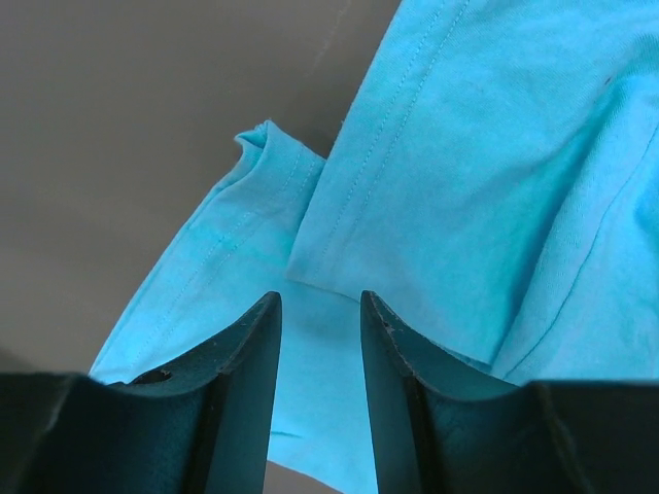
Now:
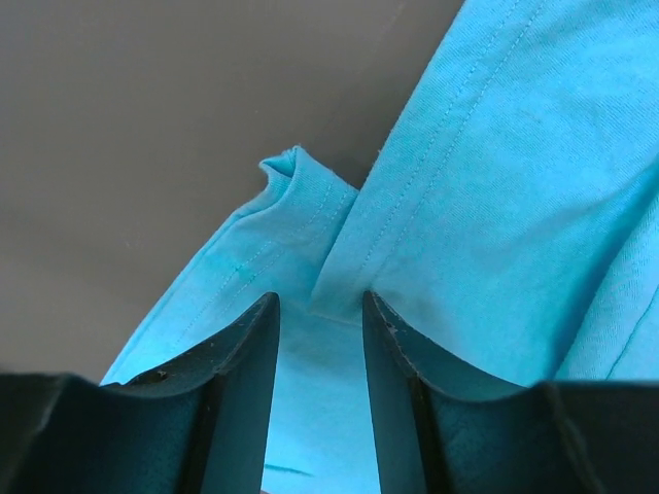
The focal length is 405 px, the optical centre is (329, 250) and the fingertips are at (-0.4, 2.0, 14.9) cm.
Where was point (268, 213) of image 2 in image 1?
[244, 182]
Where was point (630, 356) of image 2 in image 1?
[575, 298]
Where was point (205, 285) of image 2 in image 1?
[191, 256]
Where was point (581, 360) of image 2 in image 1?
[534, 304]
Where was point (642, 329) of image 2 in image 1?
[584, 274]
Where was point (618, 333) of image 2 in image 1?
[564, 278]
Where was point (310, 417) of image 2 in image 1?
[295, 380]
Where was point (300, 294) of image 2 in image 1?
[278, 261]
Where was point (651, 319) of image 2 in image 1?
[591, 264]
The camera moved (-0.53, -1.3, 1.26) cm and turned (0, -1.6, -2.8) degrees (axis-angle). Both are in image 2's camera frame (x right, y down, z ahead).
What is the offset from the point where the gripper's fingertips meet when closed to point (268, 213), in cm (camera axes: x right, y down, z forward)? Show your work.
Same point in image 1: (244, 182)
Lens distortion: small
Corrected for the turn = (244, 182) rotated by (0, 1.6, 2.8) degrees = (259, 179)
Disparity in y = 179 - 213 = -34 px
Pixels from centre = 179 - 250 = -71 px
Depth = (focal length × move down - pixels from centre × move ahead) / disparity = (405 × (-1.3) - (-71) × 1.26) / (-34) = (-526.5 - (-89.46)) / (-34) = -437.04 / (-34) = 12.9 cm
Right of the camera = (x - centre x) × depth / focal length = (268 - 329) × 12.9 / 405 = -1.9 cm
Down from the camera = (y - centre y) × depth / focal length = (213 - 250) × 12.9 / 405 = -1.2 cm
From the fingertips = (right, down, depth) - fingertips = (-1.9, -1.2, 12.9) - (-0.4, 2.0, 14.9) = (-1.5, -3.2, -2.0) cm
Would the fingertips close on that exact spot? no
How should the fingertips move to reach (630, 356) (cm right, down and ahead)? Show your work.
Same point in image 1: (575, 298)
Lens distortion: small
Corrected for the turn = (575, 298) rotated by (0, 1.6, 2.8) degrees = (588, 311)
Disparity in y = 311 - 356 = -45 px
Pixels from centre = 311 - 250 = 61 px
Depth = (focal length × move down - pixels from centre × move ahead) / disparity = (405 × (-1.3) - 61 × 1.26) / (-45) = (-526.5 - 76.86) / (-45) = -603.36 / (-45) = 13.4 cm
Right of the camera ≈ 10.1 cm
Down from the camera ≈ 3.6 cm
From the fingertips = (right, down, depth) - fingertips = (10.1, 3.6, 13.4) - (-0.4, 2.0, 14.9) = (10.5, 1.6, -1.5) cm
Would the fingertips close on that exact spot? no
